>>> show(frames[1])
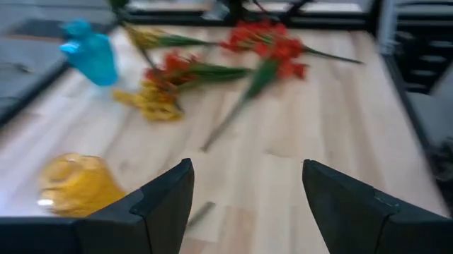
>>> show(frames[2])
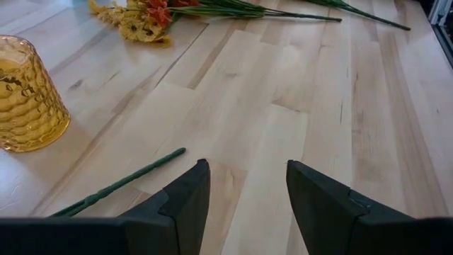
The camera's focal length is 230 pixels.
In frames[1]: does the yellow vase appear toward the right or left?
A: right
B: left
B
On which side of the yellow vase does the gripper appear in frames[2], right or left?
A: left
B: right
B
